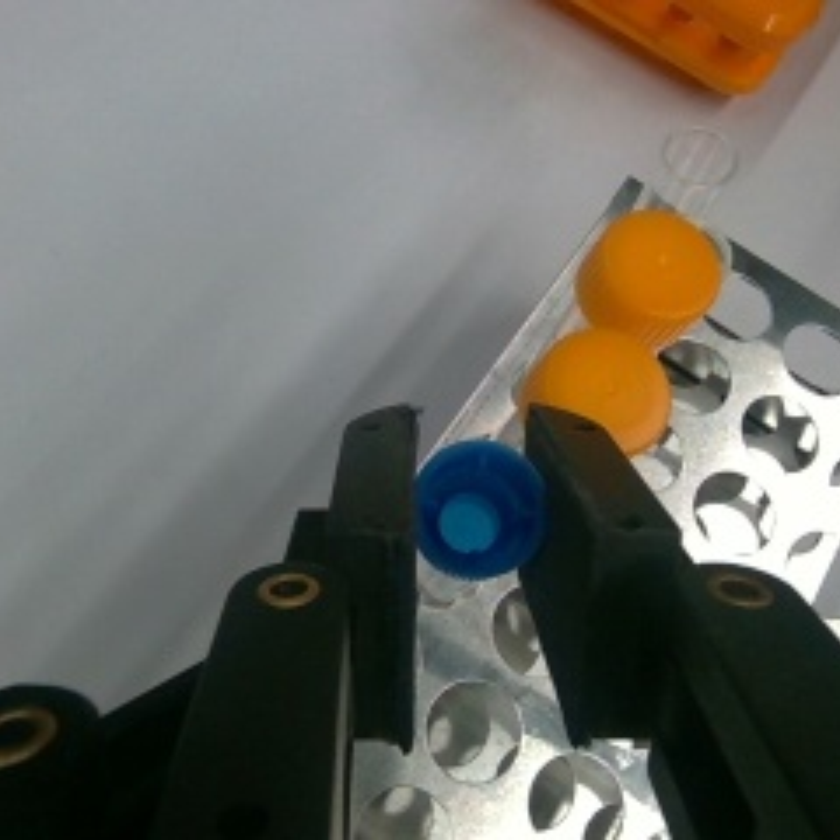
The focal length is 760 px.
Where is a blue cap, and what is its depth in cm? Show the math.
Position in the image: (477, 484)
Endpoints: (481, 442), (481, 575)
Size in pixels = 575 − 442 = 133 px
Physical size ≈ 1.5 cm
Distance from the camera = focal length × physical size ÷ size in pixels = 760 × 1.5 ÷ 133 = 8.6 cm
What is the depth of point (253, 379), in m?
0.241
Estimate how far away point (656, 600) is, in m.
0.075
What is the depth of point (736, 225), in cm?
28.1
